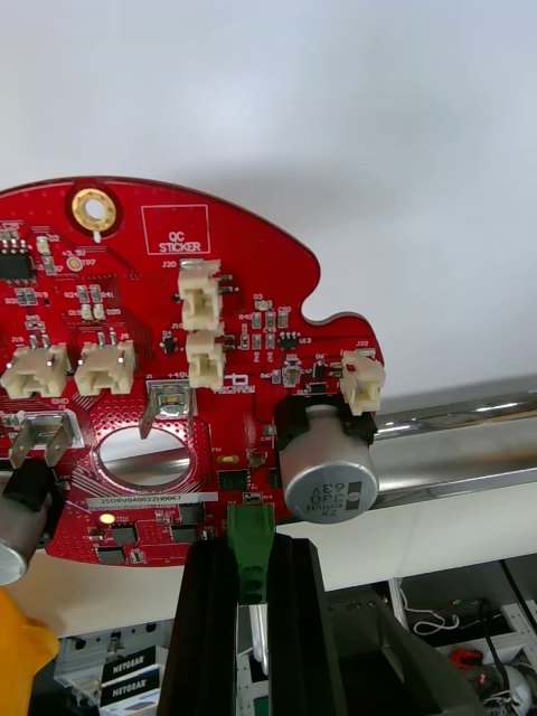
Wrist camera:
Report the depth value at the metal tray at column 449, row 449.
7.1 inches
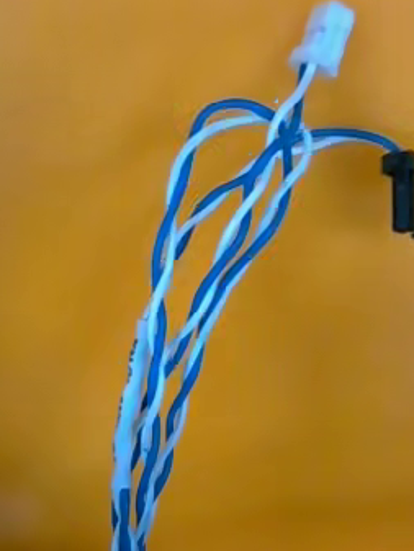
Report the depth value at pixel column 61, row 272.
4.4 inches
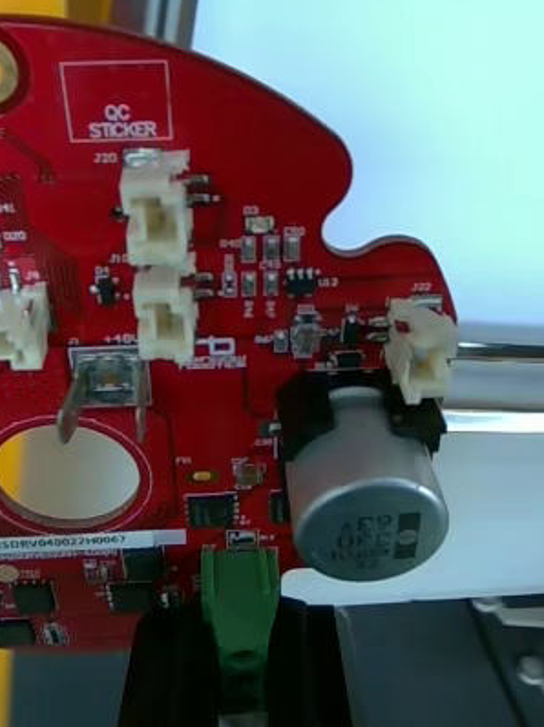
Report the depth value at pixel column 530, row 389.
11.5 inches
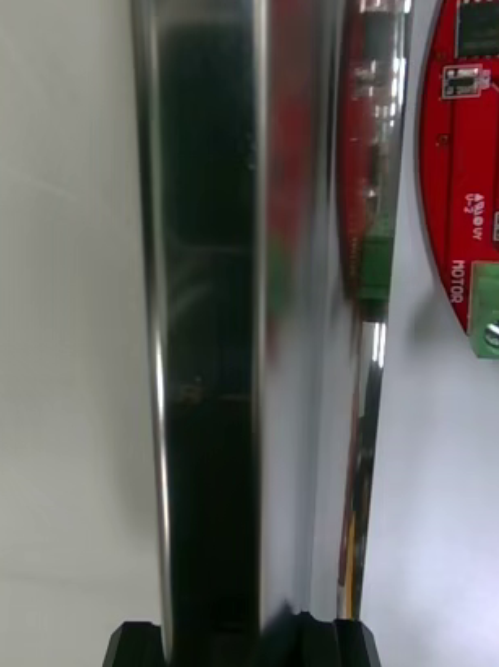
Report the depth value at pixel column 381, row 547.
4.3 inches
